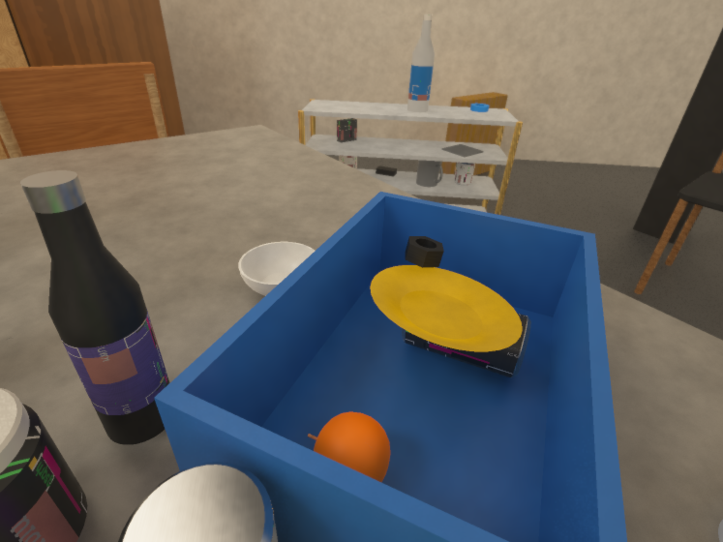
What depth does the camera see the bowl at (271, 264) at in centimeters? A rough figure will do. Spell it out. Fifty-eight centimetres.
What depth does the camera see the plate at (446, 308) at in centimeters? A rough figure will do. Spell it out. Forty centimetres.
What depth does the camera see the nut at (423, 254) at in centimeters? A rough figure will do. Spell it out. Forty-four centimetres.
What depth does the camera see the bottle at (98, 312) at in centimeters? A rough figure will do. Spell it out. Twenty-eight centimetres.
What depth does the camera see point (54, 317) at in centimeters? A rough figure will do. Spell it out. Twenty-eight centimetres.
